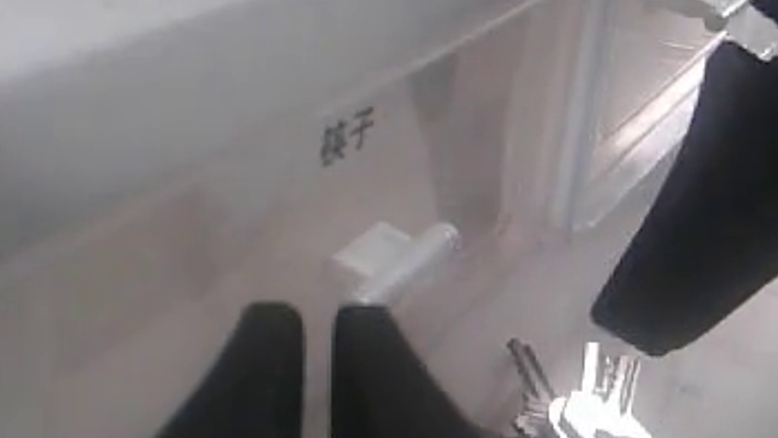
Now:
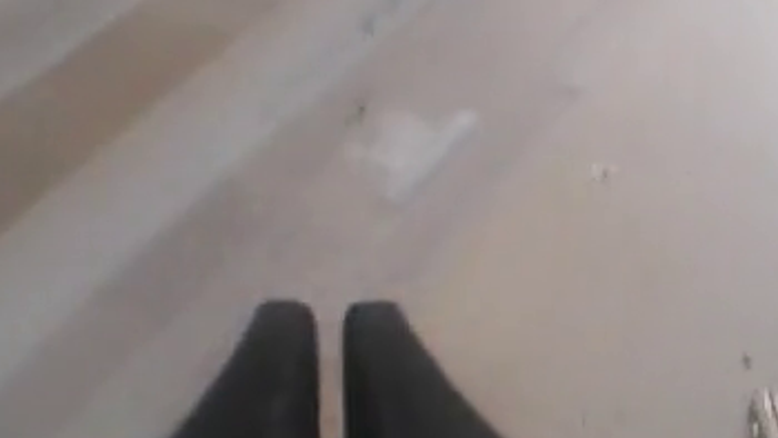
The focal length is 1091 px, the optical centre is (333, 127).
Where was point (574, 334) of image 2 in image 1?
out of view
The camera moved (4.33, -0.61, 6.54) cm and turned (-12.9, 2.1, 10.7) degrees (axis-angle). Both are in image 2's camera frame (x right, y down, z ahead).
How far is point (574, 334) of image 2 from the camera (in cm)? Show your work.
In image 1: out of view, so can't triangulate
Depth ≈ 30.1 cm
